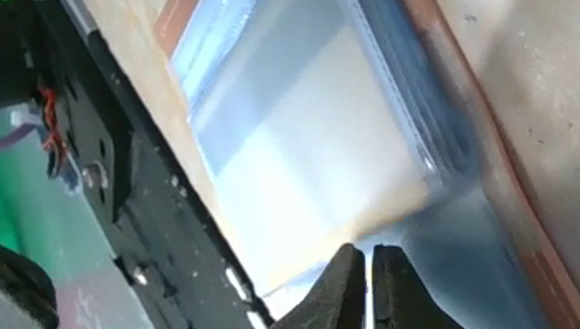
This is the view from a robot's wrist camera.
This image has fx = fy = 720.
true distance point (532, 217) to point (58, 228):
17.2 in
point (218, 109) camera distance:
7.5 in
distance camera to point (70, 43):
12.9 in
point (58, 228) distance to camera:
20.0 in
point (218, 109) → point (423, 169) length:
3.1 in
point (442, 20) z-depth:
4.9 in
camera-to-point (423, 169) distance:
4.9 in
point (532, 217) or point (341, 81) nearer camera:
point (532, 217)
